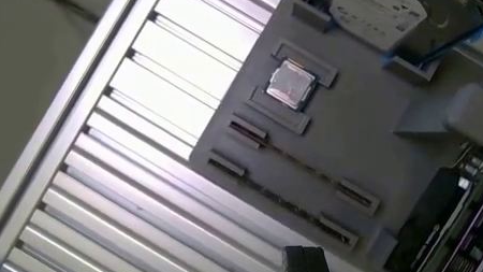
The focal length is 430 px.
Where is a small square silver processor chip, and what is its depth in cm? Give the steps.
Pixel: (290, 86)
Edge pixels: (273, 73), (309, 95)
Size in the image = √((309 − 273)² + (95 − 73)²) = 42 px
True size ≈ 3.5 cm
Depth = focal length × true size / size in the image = 430 × 3.5 / 42 = 35.8 cm
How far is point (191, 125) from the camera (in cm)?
37.8
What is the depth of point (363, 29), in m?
0.342
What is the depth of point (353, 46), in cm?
37.1
